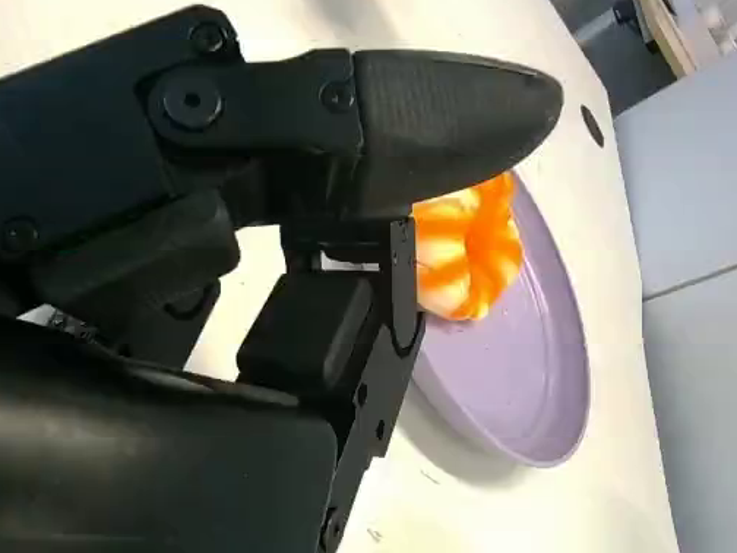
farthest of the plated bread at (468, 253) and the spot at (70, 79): The plated bread at (468, 253).
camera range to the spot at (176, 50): 0.072 m.
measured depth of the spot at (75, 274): 0.068 m.
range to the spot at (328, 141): 0.076 m.
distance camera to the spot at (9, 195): 0.064 m.
